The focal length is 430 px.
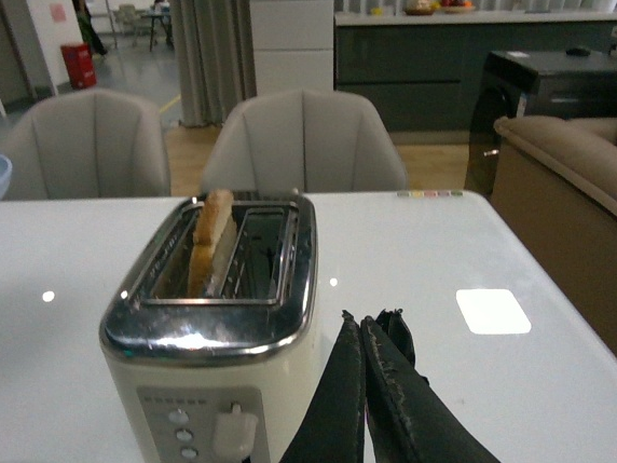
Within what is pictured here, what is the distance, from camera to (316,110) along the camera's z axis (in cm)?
104.5

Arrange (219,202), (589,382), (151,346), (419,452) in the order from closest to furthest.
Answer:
1. (419,452)
2. (151,346)
3. (219,202)
4. (589,382)

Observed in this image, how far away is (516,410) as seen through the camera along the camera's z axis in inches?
17.60

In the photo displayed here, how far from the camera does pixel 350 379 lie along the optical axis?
0.08 meters

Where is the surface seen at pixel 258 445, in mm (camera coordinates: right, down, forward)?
(-36, 154, 308)

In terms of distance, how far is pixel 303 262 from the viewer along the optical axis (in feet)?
1.15

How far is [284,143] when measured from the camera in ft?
3.46

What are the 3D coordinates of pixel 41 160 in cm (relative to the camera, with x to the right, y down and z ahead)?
(-68.1, -18.2, 108.4)

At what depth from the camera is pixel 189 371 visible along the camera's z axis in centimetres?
27.1

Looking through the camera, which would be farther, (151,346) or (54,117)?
(54,117)

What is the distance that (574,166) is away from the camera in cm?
129.2

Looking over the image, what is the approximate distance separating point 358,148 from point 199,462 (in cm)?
83.4

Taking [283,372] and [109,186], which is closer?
[283,372]

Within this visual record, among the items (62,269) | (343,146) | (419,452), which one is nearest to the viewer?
(419,452)

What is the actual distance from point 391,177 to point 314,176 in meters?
0.20

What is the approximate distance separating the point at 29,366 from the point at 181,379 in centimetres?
35.4

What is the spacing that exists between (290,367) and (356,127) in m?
0.83

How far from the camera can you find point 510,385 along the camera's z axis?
0.47 m

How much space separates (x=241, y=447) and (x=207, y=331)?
0.242 ft

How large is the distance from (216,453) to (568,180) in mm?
1373

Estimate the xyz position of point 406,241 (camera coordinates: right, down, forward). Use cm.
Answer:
(16.6, 1.6, 73.1)

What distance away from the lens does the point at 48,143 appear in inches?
42.13

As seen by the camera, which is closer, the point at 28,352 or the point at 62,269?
the point at 28,352
